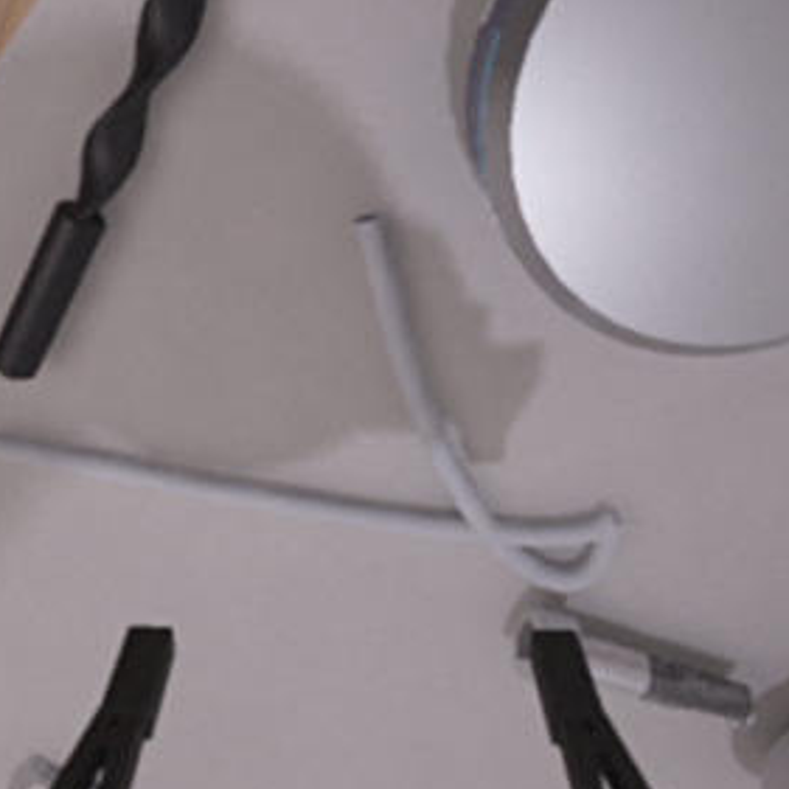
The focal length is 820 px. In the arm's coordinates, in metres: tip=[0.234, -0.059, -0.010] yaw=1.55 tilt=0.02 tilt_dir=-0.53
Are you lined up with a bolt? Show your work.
Bolt: at (641, 675)
Where the gripper would land: (354, 482)
Error right in the picture ≈ 0.072 m
Error up in the picture ≈ -0.047 m
Picture right, in the arm's axes = (cos(yaw), sin(yaw)) = (cos(1.55), sin(1.55)) = (0.021, 1.000)
Picture up, in the arm's axes = (-sin(yaw), cos(yaw)) = (-1.000, 0.021)
Move = error right * picture right + error up * picture up = 0.072 * (0.021, 1.000) + (-0.047) * (-1.000, 0.021) = (0.049, 0.071) m
Goal = tip + move = (0.234, -0.059) + (0.049, 0.071) = (0.283, 0.012) m
Length of the move = sqrt(0.049^2 + 0.071^2) = 0.086 m
Lined up (within 0.02 m)? 0.086 >= 0.02, so no
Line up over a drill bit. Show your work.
Drill bit: at (99, 178)
Where the gripper would land: (354, 482)
Error right in the picture ≈ -0.051 m
Error up in the picture ≈ 0.076 m
Picture right, in the arm's axes = (cos(yaw), sin(yaw)) = (cos(1.55), sin(1.55)) = (0.021, 1.000)
Picture up, in the arm's axes = (-sin(yaw), cos(yaw)) = (-1.000, 0.021)
Move = error right * picture right + error up * picture up = -0.051 * (0.021, 1.000) + 0.076 * (-1.000, 0.021) = (-0.077, -0.049) m
Goal = tip + move = (0.234, -0.059) + (-0.077, -0.049) = (0.157, -0.108) m
Length of the move = sqrt((-0.077)^2 + (-0.049)^2) = 0.091 m
Lined up already (within 0.02 m)? 0.091 >= 0.02, so no
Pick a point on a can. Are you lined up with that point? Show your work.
Can: at (751, 77)
Where the gripper would land: (354, 482)
Error right in the picture ≈ 0.060 m
Error up in the picture ≈ 0.097 m
Picture right, in the arm's axes = (cos(yaw), sin(yaw)) = (cos(1.55), sin(1.55)) = (0.021, 1.000)
Picture up, in the arm's axes = (-sin(yaw), cos(yaw)) = (-1.000, 0.021)
Move = error right * picture right + error up * picture up = 0.060 * (0.021, 1.000) + 0.097 * (-1.000, 0.021) = (-0.096, 0.062) m
Goal = tip + move = (0.234, -0.059) + (-0.096, 0.062) = (0.138, 0.003) m
Length of the move = sqrt((-0.096)^2 + 0.062^2) = 0.114 m
Lined up (within 0.02 m)? 0.114 >= 0.02, so no
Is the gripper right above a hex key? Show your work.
Hex key: at (40, 776)
Where the gripper would land: (354, 482)
Error right in the picture ≈ -0.091 m
Error up in the picture ≈ -0.099 m
Picture right, in the arm's axes = (cos(yaw), sin(yaw)) = (cos(1.55), sin(1.55)) = (0.021, 1.000)
Picture up, in the arm's axes = (-sin(yaw), cos(yaw)) = (-1.000, 0.021)
Move = error right * picture right + error up * picture up = -0.091 * (0.021, 1.000) + (-0.099) * (-1.000, 0.021) = (0.097, -0.093) m
Goal = tip + move = (0.234, -0.059) + (0.097, -0.093) = (0.331, -0.152) m
Length of the move = sqrt(0.097^2 + (-0.093)^2) = 0.134 m
Lined up (within 0.02 m)? 0.134 >= 0.02, so no
